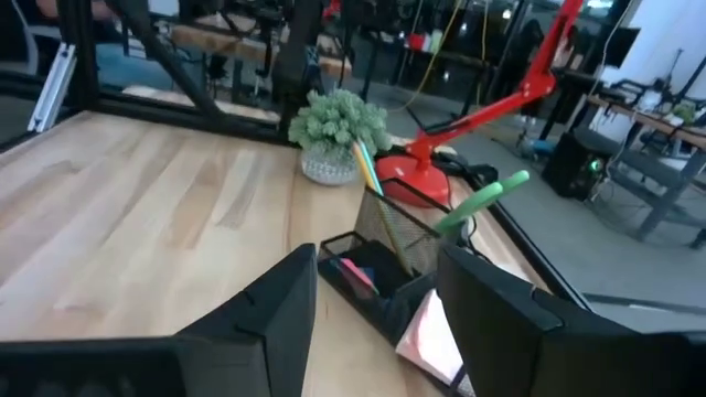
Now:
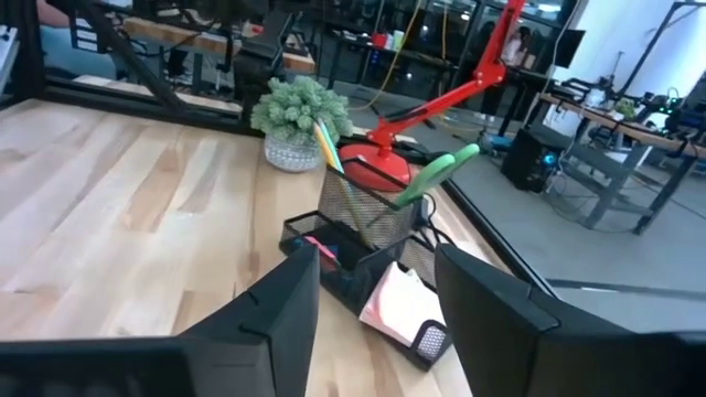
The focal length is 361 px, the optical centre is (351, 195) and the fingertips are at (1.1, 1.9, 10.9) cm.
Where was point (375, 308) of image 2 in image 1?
[413, 340]
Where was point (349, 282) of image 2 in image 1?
[386, 311]
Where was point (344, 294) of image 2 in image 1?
[381, 323]
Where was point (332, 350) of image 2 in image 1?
[366, 383]
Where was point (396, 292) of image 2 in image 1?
[435, 325]
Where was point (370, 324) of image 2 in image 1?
[407, 358]
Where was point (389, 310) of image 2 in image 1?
[428, 344]
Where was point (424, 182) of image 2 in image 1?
[469, 210]
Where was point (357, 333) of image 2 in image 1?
[393, 365]
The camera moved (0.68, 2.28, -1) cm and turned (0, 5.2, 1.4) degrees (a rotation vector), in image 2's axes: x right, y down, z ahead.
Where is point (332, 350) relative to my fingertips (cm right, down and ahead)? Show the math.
Same point in image 1: (366, 383)
Lens distortion: small
Corrected for the turn = (366, 383) rotated by (0, -5.2, -1.4) degrees = (338, 383)
Shift in y = 383 − 350 = 33 px
Pixels from centre = 383 − 195 = 188 px
Depth = (focal length × move down − pixels from centre × move ahead) / shift = (361 × 2.28 − 188 × (-1)) / 33 = (823.08 − (-188)) / 33 = 1011.08 / 33 = 30.6 cm
Right of the camera = (x − centre x) × depth / focal length = (332 − 351) × 30.6 / 361 = -1.6 cm
Down from the camera = (y − centre y) × depth / focal length = (350 − 195) × 30.6 / 361 = 13.1 cm
Offset = (right, down, depth) − fingertips = (-1.6, 13.1, 30.6) − (1.1, 1.9, 10.9) = (-2.7, 11.2, 19.7) cm
If I closed now, would that point be between the fingertips? no
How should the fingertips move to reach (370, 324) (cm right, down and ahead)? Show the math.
Same point in image 1: (407, 358)
Lens distortion: small
Corrected for the turn = (407, 358) rotated by (0, -5.2, -1.4) degrees = (378, 355)
Shift in y = 355 − 324 = 31 px
Pixels from centre = 355 − 195 = 160 px
Depth = (focal length × move down − pixels from centre × move ahead) / shift = (361 × 2.28 − 160 × (-1)) / 31 = (823.08 − (-160)) / 31 = 983.08 / 31 = 31.7 cm
Right of the camera = (x − centre x) × depth / focal length = (370 − 351) × 31.7 / 361 = 1.7 cm
Down from the camera = (y − centre y) × depth / focal length = (324 − 195) × 31.7 / 361 = 11.3 cm
Offset = (right, down, depth) − fingertips = (1.7, 11.3, 31.7) − (1.1, 1.9, 10.9) = (0.6, 9.4, 20.8) cm
If I closed now, would that point be between the fingertips? no
